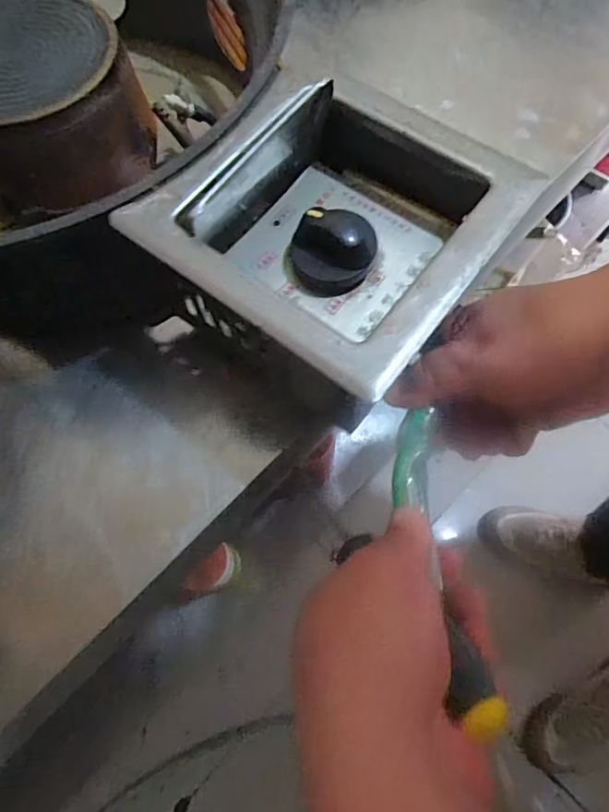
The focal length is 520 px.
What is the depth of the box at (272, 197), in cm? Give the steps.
Endpoints: (126, 207), (379, 400)
True span: about 15.3 cm
Span in pixels = sqrt((379 - 126)^2 + (400 - 207)^2) = 318 px
Distance = focal length * true span / span in pixels = 520 * 15.3 / 318 = 25.0 cm
